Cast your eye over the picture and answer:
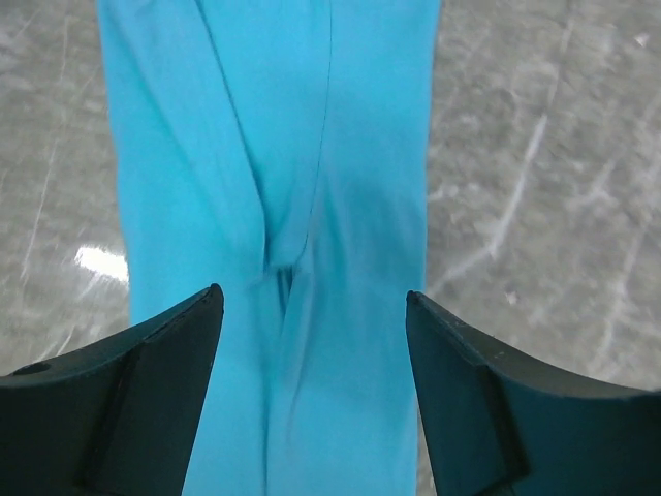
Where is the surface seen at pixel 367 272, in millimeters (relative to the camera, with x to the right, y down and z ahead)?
(26, 15, 272)

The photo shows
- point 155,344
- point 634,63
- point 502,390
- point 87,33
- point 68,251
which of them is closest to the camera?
point 502,390

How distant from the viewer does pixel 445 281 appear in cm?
28.4

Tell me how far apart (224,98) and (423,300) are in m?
0.179

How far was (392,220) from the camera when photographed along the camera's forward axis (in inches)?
10.48

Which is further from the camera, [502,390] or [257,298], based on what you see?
[257,298]

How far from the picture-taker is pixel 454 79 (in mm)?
259

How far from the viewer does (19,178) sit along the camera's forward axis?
0.236 meters

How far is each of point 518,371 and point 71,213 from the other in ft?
0.849

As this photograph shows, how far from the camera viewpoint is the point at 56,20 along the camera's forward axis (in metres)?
0.223

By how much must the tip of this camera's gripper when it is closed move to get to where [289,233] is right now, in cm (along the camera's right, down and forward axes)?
(-1.9, -2.9, 11.2)

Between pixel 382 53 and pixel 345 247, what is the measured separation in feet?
0.403

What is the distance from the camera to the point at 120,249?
25.1 centimetres

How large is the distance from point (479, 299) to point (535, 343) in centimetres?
6.1

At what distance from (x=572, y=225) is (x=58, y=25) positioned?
35.1 centimetres

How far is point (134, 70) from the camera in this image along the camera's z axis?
9.07 inches

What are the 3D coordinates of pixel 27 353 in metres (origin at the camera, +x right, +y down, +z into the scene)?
(-0.193, 0.066, 0.256)

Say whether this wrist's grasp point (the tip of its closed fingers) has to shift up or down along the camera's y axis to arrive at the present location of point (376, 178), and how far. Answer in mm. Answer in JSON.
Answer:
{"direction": "up", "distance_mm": 64}

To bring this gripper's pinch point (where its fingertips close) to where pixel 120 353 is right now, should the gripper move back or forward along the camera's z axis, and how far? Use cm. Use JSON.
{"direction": "back", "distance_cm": 6.4}

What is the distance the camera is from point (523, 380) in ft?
0.230

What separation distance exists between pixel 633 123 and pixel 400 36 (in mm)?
179

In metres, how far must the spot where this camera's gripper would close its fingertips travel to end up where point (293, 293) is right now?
0.119

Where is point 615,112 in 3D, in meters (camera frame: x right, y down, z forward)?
(0.199, -0.096, 0.278)

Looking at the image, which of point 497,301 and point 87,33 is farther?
point 497,301

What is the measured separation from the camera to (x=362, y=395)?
29.0cm

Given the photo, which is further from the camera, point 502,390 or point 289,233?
point 289,233

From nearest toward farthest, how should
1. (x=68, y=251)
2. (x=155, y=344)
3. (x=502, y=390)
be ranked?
(x=502, y=390)
(x=155, y=344)
(x=68, y=251)
